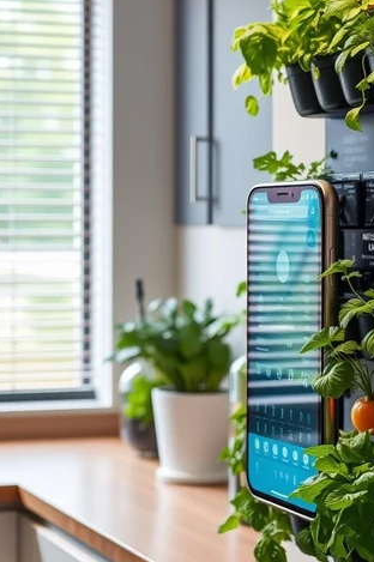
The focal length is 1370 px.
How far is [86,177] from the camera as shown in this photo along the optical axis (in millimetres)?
3698

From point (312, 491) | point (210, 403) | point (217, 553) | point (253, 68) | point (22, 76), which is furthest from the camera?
point (22, 76)

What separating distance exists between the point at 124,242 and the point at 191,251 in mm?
187

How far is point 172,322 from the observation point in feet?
10.3

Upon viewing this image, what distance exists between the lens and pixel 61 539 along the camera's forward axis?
2674 mm

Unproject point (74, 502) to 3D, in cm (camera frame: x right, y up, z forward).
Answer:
(-22, -43, 268)

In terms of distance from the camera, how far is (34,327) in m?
3.66

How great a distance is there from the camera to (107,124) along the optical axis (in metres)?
3.68

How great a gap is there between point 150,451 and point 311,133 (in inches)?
53.8

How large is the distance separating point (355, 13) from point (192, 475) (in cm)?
162

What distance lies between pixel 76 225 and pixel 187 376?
2.52ft

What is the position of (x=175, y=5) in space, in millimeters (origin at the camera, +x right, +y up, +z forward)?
(-31, 748, 3691)

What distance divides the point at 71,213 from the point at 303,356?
198 centimetres

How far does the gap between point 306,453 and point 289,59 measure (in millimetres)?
524

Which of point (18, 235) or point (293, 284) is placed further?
point (18, 235)

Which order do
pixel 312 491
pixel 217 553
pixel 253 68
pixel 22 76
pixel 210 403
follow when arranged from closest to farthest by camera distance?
pixel 312 491, pixel 253 68, pixel 217 553, pixel 210 403, pixel 22 76

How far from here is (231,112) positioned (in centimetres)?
327

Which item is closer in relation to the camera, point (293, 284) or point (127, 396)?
point (293, 284)

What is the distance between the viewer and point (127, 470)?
3148 mm

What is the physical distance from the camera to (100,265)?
12.2ft

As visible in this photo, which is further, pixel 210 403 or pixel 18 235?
pixel 18 235

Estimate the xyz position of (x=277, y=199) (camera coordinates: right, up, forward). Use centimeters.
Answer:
(12, 11, 185)

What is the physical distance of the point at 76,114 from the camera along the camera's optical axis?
3.68 meters
